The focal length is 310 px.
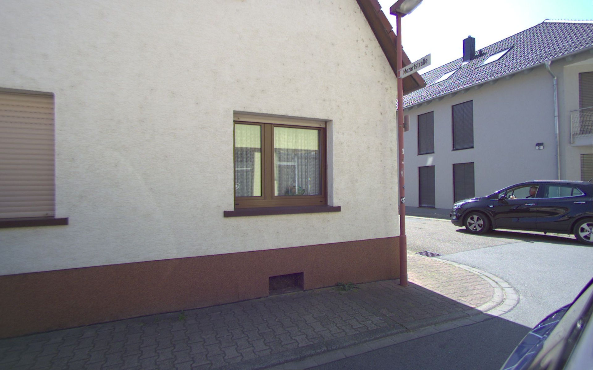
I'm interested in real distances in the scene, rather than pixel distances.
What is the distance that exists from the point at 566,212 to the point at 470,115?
7.73m

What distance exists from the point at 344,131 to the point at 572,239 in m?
7.97

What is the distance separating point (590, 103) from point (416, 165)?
768 centimetres

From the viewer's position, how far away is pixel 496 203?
9100 mm

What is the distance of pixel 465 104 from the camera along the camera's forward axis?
14.8m

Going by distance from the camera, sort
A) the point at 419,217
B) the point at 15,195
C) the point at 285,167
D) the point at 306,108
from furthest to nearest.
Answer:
1. the point at 419,217
2. the point at 285,167
3. the point at 306,108
4. the point at 15,195

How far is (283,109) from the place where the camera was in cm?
444

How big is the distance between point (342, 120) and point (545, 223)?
23.9 ft

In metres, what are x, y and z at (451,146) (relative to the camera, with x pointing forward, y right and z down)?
(15.53, 8.05, -1.70)

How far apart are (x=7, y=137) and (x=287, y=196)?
336 cm

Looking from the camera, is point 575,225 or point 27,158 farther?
point 575,225

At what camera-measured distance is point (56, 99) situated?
3.33m

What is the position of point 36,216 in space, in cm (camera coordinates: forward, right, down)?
(333, -279, 37)

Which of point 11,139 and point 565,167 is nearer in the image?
point 11,139

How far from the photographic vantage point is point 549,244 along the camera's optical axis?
24.8 feet

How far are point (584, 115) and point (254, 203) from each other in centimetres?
1319

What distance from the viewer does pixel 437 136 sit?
16.2 meters

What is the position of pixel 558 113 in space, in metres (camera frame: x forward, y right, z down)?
(11.28, 9.80, -2.42)

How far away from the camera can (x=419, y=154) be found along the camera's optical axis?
17380mm

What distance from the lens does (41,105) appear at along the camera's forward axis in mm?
3421

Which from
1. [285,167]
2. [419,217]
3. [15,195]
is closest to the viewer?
[15,195]

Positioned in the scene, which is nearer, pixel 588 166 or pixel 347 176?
pixel 347 176

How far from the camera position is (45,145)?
342 centimetres
